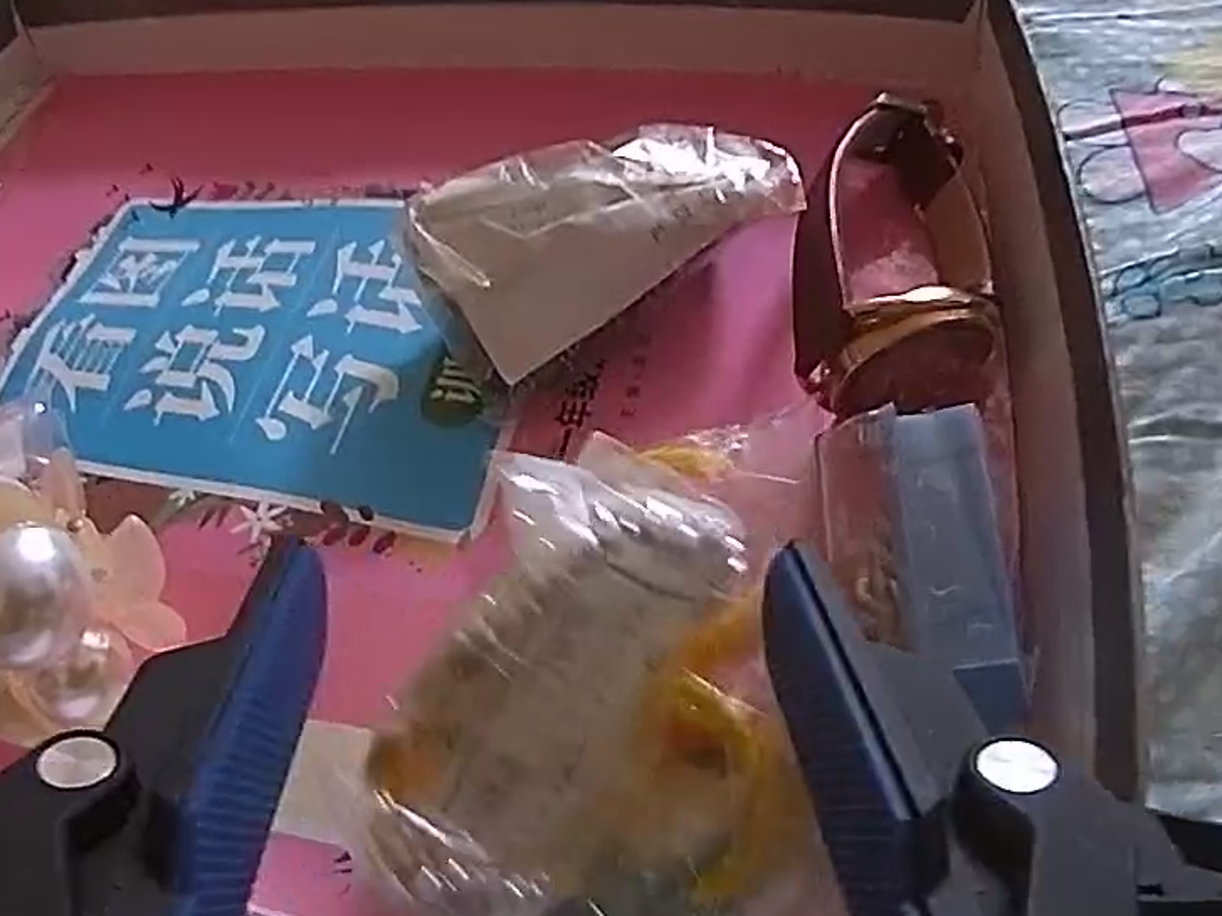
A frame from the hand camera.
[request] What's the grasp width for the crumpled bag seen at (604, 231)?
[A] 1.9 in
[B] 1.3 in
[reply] [B]
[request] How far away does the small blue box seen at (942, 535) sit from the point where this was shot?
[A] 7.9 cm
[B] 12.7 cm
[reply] [B]
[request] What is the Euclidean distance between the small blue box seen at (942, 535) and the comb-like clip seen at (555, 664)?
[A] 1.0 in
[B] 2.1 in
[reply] [B]
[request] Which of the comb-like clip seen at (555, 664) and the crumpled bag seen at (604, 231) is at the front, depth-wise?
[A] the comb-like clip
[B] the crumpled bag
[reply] [A]
